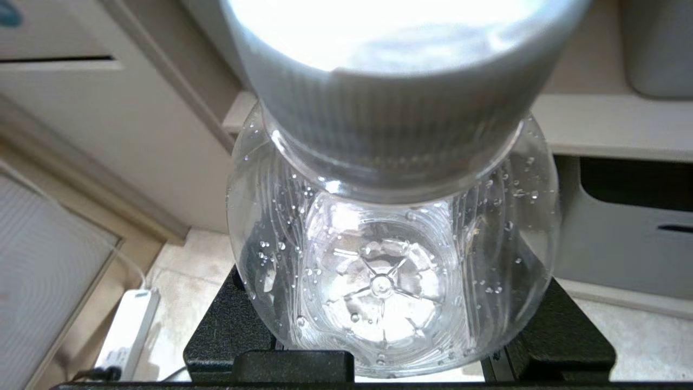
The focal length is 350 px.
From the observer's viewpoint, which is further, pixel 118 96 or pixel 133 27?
pixel 118 96

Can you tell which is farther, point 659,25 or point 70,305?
point 70,305

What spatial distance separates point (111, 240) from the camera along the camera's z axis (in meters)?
0.857

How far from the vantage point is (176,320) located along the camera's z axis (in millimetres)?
829

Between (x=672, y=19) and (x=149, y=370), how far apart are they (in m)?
1.012

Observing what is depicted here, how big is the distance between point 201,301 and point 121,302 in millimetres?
223

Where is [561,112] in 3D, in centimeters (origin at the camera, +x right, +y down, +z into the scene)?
(21.0, -7.8, 34.2)

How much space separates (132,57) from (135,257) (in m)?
0.691

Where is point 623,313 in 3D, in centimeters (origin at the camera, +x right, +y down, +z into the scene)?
(48.8, 21.6, 60.8)

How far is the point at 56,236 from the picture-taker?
2.444ft

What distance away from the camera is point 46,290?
738mm

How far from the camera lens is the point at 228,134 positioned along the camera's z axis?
484 millimetres

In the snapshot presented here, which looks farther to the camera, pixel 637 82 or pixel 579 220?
pixel 579 220

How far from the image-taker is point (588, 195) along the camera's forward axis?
15.59 inches

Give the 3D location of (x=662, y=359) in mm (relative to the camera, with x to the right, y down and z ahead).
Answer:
(517, 276, 565)

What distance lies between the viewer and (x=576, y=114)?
1.104 ft

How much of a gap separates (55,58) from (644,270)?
2.795 ft

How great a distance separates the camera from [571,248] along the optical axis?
1.654ft

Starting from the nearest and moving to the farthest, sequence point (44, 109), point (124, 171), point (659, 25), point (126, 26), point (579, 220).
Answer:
point (659, 25)
point (126, 26)
point (579, 220)
point (44, 109)
point (124, 171)

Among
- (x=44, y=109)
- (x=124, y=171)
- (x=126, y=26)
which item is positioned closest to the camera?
(x=126, y=26)

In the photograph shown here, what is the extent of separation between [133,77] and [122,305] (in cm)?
69.2

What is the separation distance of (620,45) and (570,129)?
0.127 m

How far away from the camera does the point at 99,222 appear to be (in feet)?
2.664
